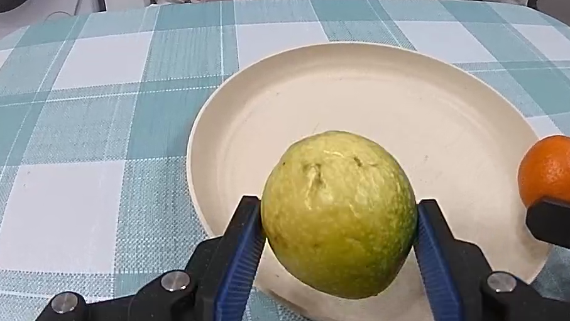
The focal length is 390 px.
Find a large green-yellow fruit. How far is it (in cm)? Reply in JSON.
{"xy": [336, 199], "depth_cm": 9.8}
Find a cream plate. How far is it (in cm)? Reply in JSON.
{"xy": [459, 139], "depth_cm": 23.7}
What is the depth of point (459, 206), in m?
0.20
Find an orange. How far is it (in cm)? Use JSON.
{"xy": [556, 167], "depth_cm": 13.8}
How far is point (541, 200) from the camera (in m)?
0.13
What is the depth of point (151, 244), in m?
0.16
